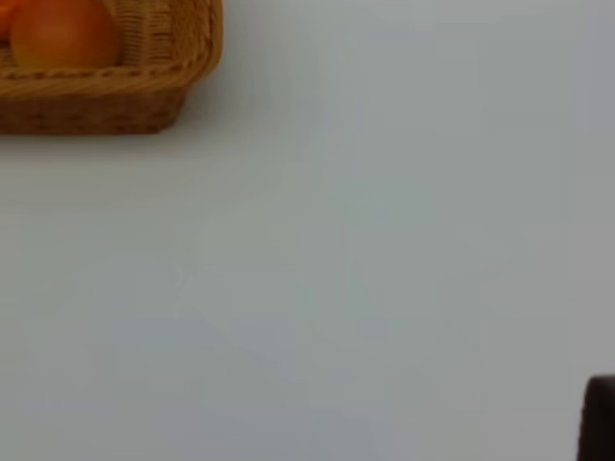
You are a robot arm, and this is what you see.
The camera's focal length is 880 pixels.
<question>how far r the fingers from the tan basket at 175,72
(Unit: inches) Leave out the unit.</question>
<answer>14.8</answer>
